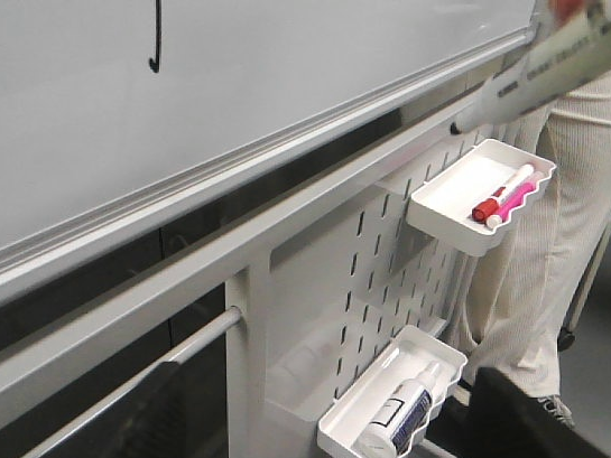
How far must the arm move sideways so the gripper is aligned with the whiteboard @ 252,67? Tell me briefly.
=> Roughly 33 mm left for the whiteboard @ 252,67.
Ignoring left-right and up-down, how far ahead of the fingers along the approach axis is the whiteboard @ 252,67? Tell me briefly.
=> Something like 173 mm.
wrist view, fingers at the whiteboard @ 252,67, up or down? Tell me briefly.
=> It's up.
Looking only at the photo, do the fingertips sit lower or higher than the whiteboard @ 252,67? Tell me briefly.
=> The fingertips are lower in the photo.
